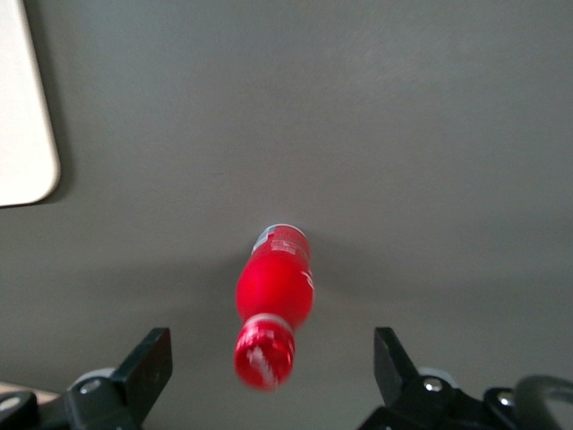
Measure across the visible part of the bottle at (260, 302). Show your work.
Real size ≈ 4.2 cm
Edges: (236, 295), (306, 317)
Apparent size = sqrt((306 - 236)^2 + (317 - 295)^2) = 73 px
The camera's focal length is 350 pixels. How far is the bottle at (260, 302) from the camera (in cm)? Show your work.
Depth = focal length * real size / apparent size = 350 * 4.2 / 73 = 20.1 cm
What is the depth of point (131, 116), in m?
0.304
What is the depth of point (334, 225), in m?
0.317
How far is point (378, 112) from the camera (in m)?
0.301
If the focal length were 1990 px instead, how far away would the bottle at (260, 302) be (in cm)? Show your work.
Depth = focal length * real size / apparent size = 1990 * 4.2 / 73 = 114.5 cm
